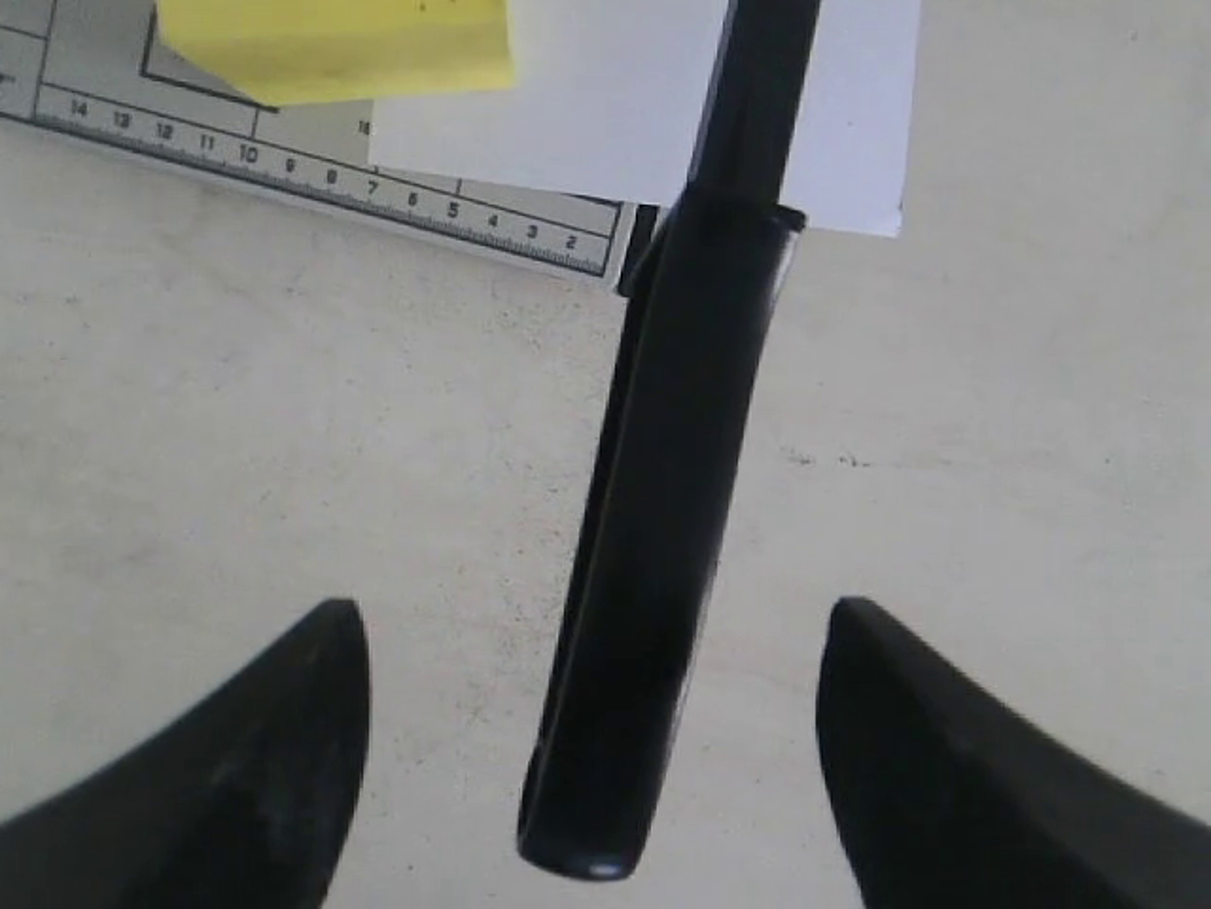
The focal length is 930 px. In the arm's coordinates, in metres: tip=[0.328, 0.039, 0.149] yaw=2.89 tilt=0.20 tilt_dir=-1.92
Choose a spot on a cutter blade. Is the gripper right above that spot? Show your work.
Cutter blade: at (653, 570)
Spot straight below the gripper: (598, 661)
Offset right in the picture ~ 0.005 m
Offset up in the picture ~ 0.019 m
Picture right, in the arm's axes = (cos(yaw), sin(yaw)) = (cos(2.89), sin(2.89)) = (-0.969, 0.249)
Picture up, in the arm's axes = (-sin(yaw), cos(yaw)) = (-0.249, -0.969)
Move = offset right * picture right + offset up * picture up = 0.005 * (-0.969, 0.249) + 0.019 * (-0.249, -0.969) = (-0.010, -0.017) m
New position = tip + move = (0.328, 0.039) + (-0.010, -0.017) = (0.318, 0.022) m
Length of the move = sqrt((-0.010)**2 + (-0.017)**2) = 0.01972 m
Lined up (within 0.02 m)? 0.01972 < 0.02, so yes
